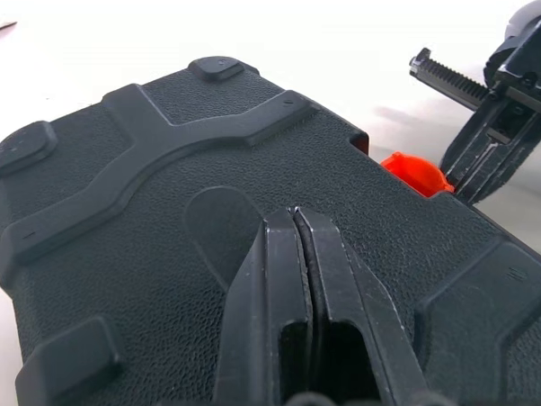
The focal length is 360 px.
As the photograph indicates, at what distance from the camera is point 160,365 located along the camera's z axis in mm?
82

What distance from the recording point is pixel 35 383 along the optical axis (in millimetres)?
79

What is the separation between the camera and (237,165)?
0.120 meters

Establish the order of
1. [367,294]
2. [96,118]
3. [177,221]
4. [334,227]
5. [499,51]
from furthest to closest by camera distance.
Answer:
1. [499,51]
2. [96,118]
3. [177,221]
4. [334,227]
5. [367,294]

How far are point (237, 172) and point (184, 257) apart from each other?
0.112 feet

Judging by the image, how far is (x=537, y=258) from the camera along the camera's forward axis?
0.096 metres

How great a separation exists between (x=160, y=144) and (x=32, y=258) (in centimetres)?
5.3

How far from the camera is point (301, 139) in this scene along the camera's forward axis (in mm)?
126

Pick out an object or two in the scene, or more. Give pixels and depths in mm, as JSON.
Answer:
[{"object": "lid", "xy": [137, 165], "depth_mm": 119}]

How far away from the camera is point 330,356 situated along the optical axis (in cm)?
5.9

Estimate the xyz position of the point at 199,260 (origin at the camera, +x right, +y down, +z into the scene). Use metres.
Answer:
(-0.020, 0.016, 0.099)

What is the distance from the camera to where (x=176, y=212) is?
109 millimetres

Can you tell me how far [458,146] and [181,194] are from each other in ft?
0.444

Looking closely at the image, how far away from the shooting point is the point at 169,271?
0.320ft

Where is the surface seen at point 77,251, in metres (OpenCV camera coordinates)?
(-0.057, 0.014, 0.103)

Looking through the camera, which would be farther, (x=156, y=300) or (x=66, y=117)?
(x=66, y=117)

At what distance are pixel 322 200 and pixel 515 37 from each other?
15.0cm

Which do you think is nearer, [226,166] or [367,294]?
[367,294]
